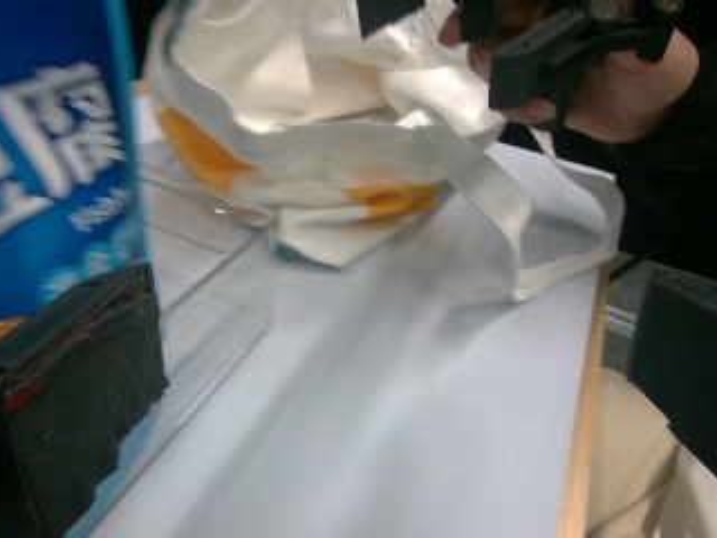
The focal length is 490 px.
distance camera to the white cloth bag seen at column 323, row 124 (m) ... 0.294
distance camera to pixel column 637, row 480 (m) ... 0.304
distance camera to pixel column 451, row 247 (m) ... 0.384
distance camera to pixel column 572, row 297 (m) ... 0.352
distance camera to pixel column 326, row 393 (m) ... 0.264
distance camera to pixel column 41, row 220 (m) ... 0.146
